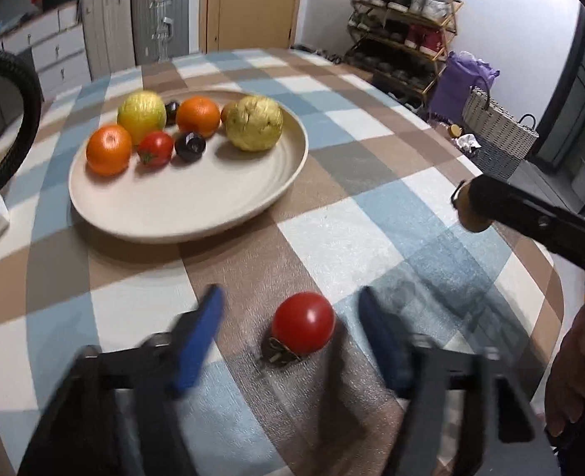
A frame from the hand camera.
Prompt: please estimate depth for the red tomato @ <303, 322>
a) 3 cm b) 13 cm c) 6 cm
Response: b

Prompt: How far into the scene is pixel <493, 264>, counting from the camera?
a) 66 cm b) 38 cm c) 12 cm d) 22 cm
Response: d

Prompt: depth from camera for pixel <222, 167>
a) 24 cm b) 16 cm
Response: a

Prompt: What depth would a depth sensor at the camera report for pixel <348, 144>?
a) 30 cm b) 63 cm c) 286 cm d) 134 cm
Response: a

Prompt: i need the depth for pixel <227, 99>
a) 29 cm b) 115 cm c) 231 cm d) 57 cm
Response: a

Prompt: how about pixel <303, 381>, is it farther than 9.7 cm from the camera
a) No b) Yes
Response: b

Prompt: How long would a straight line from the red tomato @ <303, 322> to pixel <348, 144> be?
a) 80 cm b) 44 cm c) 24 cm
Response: c

